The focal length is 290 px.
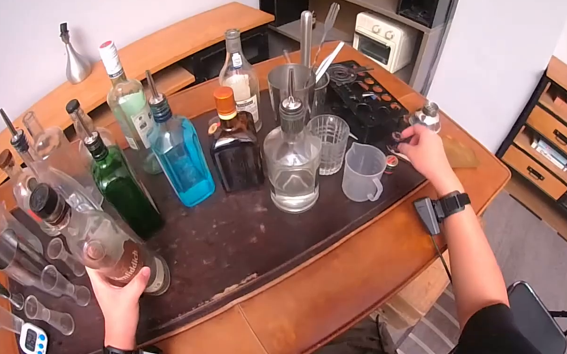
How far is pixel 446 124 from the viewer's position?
25.21 inches

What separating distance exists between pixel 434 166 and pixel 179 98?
0.634m

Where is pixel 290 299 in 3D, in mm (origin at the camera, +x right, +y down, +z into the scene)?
(7, 197, 435)

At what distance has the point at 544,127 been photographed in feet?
3.047

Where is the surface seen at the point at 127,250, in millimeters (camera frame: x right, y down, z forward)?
(-203, 98, 326)

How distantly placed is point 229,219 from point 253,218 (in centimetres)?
4.8

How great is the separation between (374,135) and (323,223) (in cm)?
23.6

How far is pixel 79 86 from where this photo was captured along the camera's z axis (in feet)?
3.484

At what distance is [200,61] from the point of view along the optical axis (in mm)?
1309

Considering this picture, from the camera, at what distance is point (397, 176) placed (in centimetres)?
57.0

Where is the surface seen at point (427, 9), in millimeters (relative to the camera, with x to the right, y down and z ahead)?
(580, -686, 936)

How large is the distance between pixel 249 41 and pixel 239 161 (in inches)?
45.81

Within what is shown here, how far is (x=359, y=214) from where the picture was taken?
52.4 cm

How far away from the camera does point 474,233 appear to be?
0.391m

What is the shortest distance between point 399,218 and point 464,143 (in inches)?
10.96

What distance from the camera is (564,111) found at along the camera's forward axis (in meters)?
0.828

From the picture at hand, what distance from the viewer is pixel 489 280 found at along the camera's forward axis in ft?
1.169
